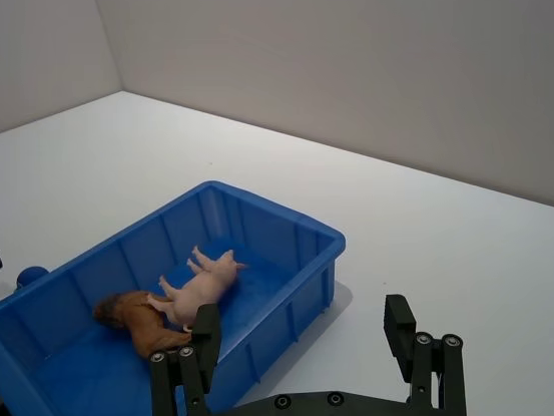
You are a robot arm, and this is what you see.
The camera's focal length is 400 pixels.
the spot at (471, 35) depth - 427 mm
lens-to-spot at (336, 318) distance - 355 mm
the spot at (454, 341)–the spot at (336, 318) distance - 216 mm
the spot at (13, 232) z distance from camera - 507 mm
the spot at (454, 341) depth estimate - 145 mm
